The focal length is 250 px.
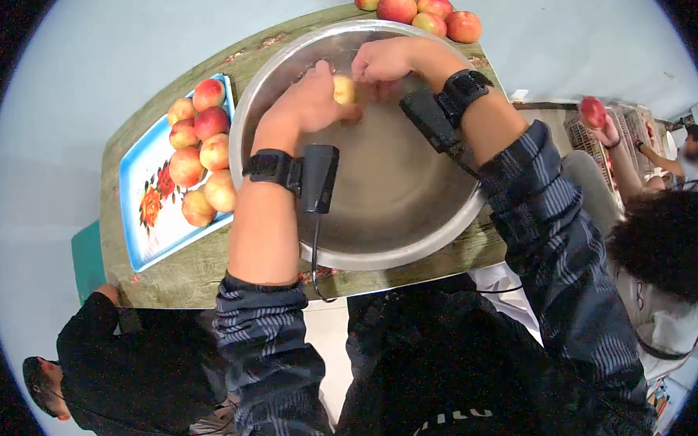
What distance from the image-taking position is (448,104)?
0.708ft

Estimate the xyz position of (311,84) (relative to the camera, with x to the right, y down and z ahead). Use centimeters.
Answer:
(-4.9, -17.5, 28.3)

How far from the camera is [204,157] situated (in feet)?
1.16

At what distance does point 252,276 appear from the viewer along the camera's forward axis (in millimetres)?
217

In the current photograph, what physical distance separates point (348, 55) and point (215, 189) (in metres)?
0.29

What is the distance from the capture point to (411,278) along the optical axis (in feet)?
1.15

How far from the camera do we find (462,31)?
0.32 m

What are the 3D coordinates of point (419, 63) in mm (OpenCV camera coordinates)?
(79, -177, 231)

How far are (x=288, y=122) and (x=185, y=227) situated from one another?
33.4 centimetres

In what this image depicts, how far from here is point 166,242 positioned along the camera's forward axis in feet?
1.39

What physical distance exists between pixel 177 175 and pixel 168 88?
14.42 inches

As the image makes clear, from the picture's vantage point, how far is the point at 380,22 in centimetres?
25.9

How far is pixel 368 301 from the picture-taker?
47.5 centimetres

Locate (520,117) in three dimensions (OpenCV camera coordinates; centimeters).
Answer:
(16.7, -10.0, 18.1)

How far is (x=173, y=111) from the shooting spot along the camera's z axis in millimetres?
379

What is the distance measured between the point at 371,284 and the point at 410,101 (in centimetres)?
26.0
